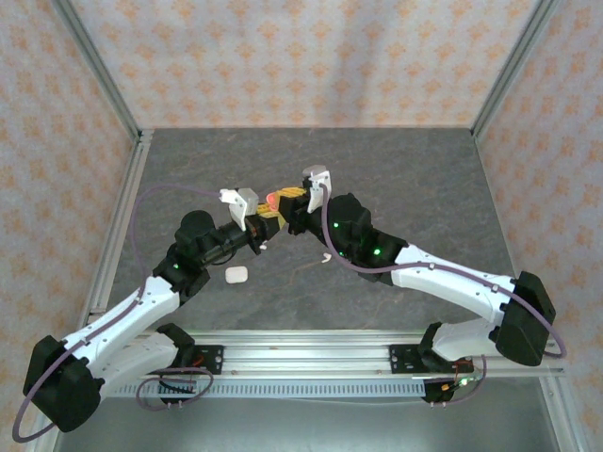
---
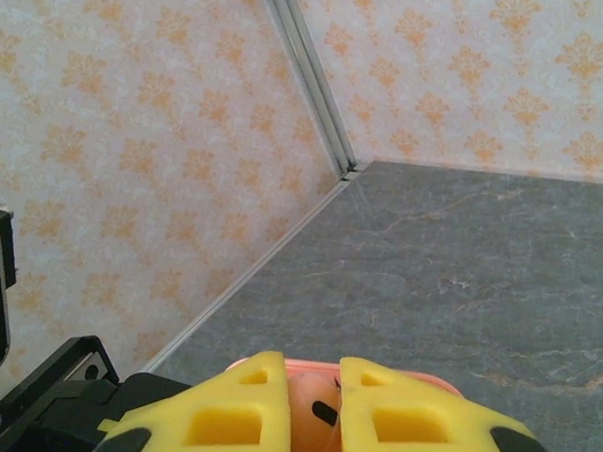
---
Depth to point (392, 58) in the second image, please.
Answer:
~66.9 cm
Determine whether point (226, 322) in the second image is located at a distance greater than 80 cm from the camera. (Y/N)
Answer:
N
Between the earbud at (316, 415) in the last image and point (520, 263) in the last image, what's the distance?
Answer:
~48.3 cm
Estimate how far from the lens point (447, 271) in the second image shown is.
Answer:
~53.5 cm
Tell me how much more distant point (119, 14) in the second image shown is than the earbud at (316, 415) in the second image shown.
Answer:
~49.5 cm
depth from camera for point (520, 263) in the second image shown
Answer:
~50.0 cm
